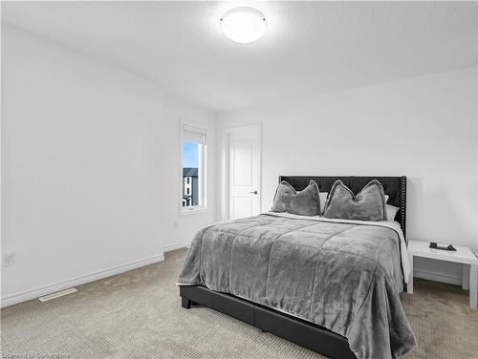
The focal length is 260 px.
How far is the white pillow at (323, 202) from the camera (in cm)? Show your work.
Edge pixels: (322, 192), (322, 213)
Physical size ≈ 29.1 cm
Size in pixels = 213 - 192 = 21 px
Distance from the camera = focal length · physical size / size in pixels = 260 · 29.1 / 21 = 360.3 cm
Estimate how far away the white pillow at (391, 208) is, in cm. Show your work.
Edge pixels: (388, 195), (390, 221)
Physical size ≈ 31.5 cm
Size in pixels = √((390 - 388)² + (221 - 195)²) = 26 px
Distance from the camera = focal length · physical size / size in pixels = 260 · 31.5 / 26 = 315.0 cm
